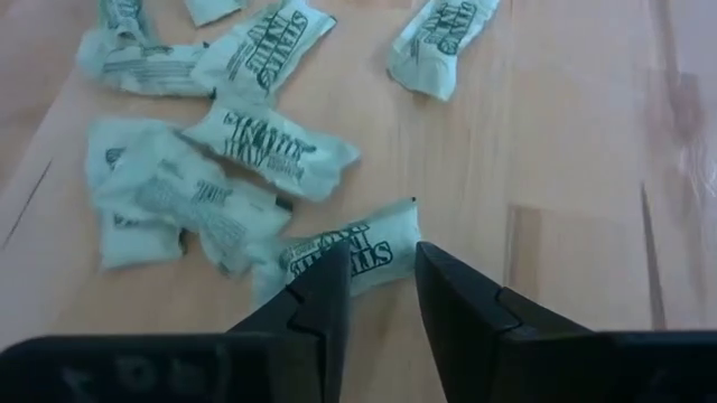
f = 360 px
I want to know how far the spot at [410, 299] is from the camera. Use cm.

11.1 cm

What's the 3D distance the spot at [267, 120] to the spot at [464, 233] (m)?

0.077 m

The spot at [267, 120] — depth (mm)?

127 mm

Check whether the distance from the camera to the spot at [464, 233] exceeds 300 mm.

no

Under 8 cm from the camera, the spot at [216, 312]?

no

